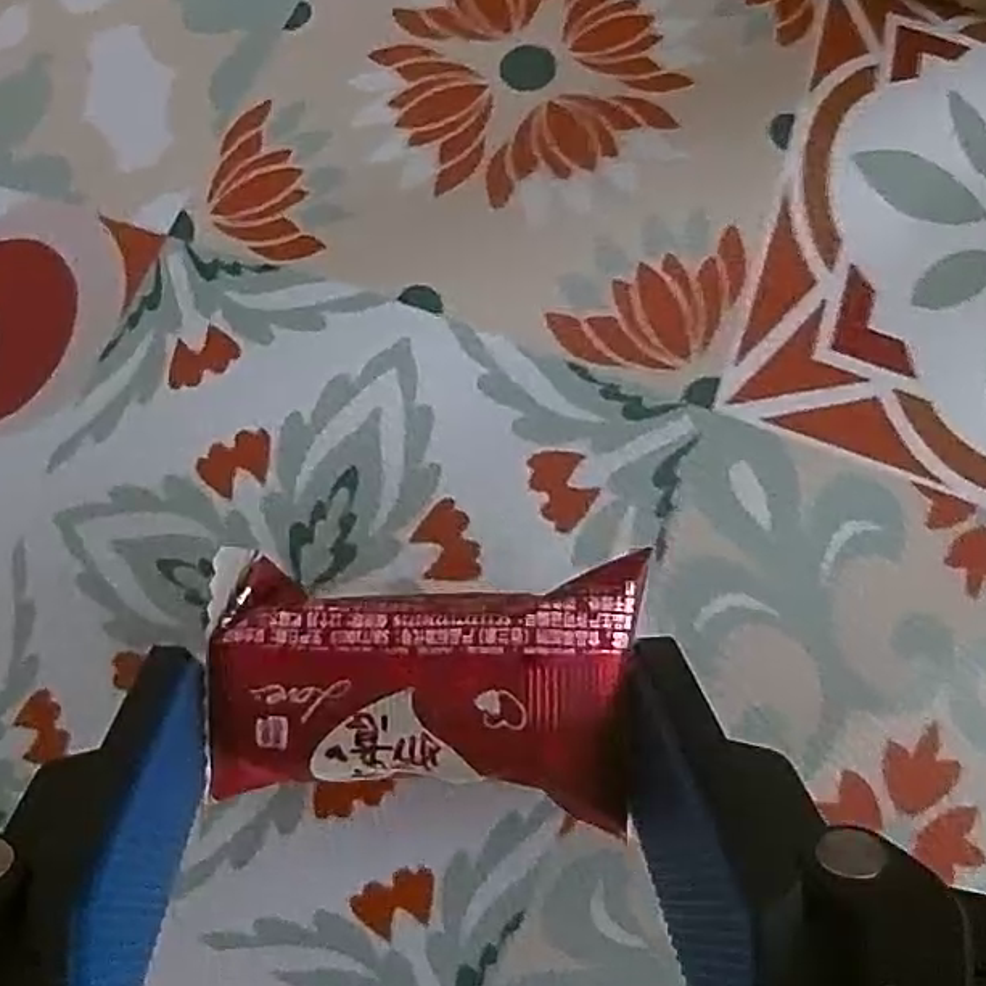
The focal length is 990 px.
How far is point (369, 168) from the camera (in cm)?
16.2
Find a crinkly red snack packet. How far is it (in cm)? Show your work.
Pixel: (316, 684)
Endpoints: (210, 656), (617, 691)
Size in pixels = sqrt((617 - 210)^2 + (691 - 656)^2) = 409 px
Physical size: about 4.7 cm
Distance = focal length * physical size / size in pixels = 990 * 4.7 / 409 = 11.4 cm
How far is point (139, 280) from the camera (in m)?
0.162
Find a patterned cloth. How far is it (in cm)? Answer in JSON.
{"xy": [84, 184], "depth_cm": 17.0}
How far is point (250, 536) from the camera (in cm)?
14.5
